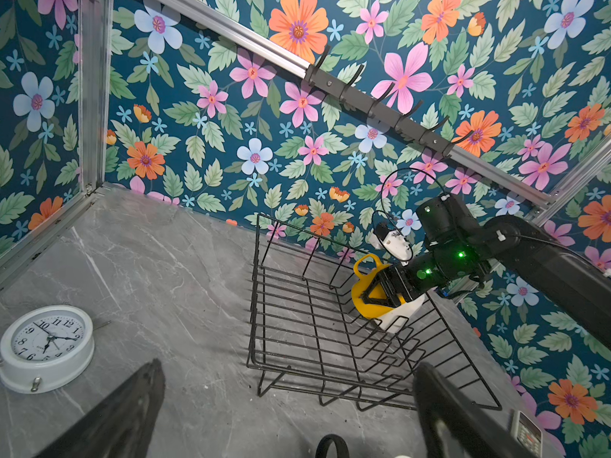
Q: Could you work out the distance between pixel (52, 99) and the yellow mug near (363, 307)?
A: 687 millimeters
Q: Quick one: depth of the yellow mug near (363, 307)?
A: 529 millimeters
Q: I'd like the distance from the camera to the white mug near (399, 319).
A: 574 millimeters
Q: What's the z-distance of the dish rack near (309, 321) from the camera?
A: 551 millimeters
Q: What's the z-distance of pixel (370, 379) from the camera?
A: 512 millimeters
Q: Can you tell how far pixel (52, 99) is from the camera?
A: 430 millimeters
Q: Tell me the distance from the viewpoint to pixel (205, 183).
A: 656 millimeters
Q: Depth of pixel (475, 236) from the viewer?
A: 388 millimeters
